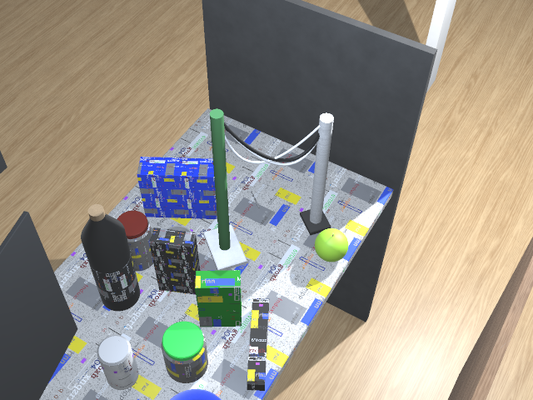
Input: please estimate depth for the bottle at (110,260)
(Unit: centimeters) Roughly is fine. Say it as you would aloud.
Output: One hundred thirty-eight centimetres.
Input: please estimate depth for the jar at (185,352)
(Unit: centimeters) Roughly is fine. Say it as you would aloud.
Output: One hundred thirty-five centimetres.
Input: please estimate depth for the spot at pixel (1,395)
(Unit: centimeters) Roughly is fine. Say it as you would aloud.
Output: One hundred eleven centimetres.
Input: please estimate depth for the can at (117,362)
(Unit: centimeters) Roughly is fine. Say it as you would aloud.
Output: One hundred thirty-three centimetres.
